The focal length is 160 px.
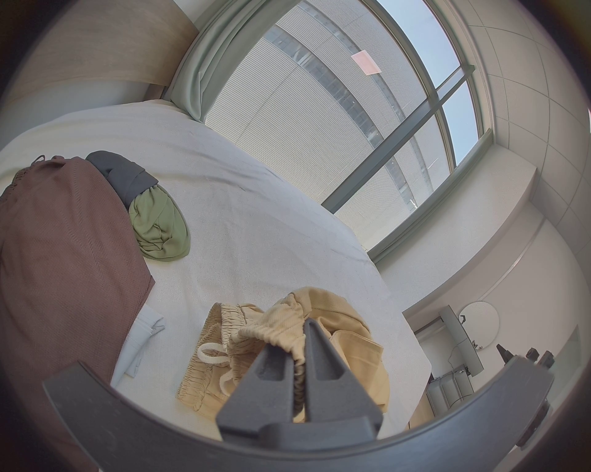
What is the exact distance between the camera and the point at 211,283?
0.238 m

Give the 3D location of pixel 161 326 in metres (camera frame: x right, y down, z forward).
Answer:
(-0.164, 0.111, 0.142)

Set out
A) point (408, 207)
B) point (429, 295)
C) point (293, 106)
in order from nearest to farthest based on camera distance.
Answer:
point (293, 106), point (429, 295), point (408, 207)

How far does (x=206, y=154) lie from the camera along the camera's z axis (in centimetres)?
52.3

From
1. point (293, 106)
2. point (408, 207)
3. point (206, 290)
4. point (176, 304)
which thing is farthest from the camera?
point (408, 207)

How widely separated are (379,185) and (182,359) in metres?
1.755

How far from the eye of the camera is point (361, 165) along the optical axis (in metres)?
1.367

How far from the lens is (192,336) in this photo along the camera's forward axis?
164mm

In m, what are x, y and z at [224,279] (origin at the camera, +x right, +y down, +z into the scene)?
(-0.125, 0.077, 0.263)

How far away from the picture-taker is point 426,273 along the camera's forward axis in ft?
4.892

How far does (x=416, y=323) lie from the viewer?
5.312ft

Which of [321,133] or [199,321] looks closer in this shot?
[199,321]

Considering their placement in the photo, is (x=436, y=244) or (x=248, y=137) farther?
(x=436, y=244)

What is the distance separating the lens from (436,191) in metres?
1.499

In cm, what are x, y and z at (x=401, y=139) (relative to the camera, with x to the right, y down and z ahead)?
(93.9, -85.9, 111.8)

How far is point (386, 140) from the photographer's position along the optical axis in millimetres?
1231

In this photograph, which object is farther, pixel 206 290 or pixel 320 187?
pixel 320 187

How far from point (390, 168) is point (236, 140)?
138.6 cm

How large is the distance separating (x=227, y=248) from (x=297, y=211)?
1.732 feet

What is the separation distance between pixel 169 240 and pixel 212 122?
1.084 m

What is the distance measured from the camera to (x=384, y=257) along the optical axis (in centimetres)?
192.5

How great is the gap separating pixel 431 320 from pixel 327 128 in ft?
8.218

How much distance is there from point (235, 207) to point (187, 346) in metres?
0.363
